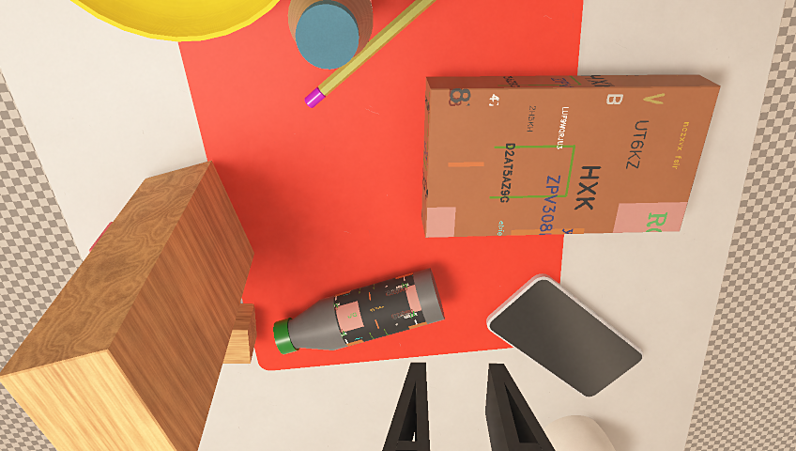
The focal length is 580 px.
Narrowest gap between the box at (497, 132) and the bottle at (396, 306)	4.0 centimeters
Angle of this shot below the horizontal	60 deg
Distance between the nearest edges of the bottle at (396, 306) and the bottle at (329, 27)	20.6 centimeters
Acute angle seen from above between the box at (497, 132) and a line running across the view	0 deg
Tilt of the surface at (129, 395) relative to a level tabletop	1 deg
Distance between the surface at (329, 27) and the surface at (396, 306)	26.7 centimeters
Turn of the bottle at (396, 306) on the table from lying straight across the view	17 deg
